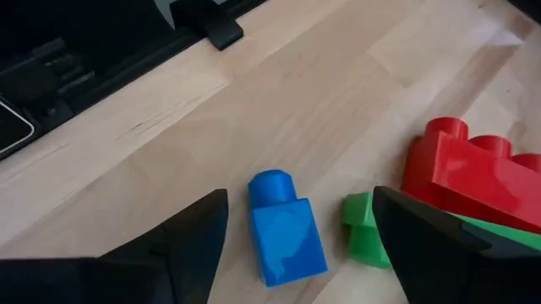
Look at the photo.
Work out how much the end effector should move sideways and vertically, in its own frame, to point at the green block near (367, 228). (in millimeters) 44 millimetres right, 38 millimetres down
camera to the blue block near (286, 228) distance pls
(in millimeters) 142 millimetres
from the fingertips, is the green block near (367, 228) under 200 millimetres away yes
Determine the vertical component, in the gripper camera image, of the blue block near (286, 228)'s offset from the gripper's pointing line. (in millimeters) 31 millimetres down
